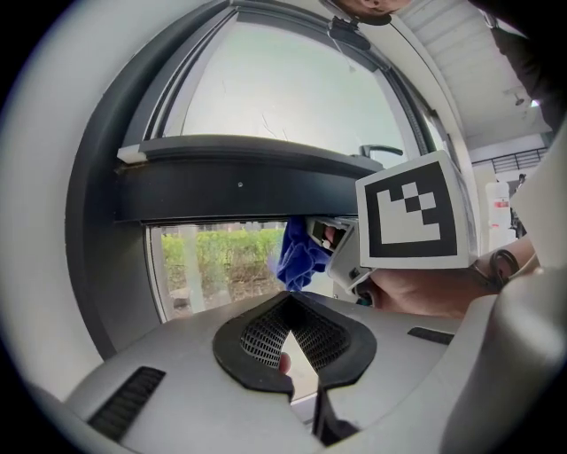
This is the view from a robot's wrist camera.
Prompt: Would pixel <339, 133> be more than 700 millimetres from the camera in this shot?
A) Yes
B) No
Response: B

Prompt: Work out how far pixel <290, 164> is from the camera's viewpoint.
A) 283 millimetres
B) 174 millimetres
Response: B

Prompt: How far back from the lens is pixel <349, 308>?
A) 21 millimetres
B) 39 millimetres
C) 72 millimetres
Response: C

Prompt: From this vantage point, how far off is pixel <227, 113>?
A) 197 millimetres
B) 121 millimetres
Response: A

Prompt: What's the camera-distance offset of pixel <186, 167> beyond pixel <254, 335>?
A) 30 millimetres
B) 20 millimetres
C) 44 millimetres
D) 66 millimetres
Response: D

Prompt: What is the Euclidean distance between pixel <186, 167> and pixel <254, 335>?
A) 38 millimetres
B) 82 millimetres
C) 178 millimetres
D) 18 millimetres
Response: C

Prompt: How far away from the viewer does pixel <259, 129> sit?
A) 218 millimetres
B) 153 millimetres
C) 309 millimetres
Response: A

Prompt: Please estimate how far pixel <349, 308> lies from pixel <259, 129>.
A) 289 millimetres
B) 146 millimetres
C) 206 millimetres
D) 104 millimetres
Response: A

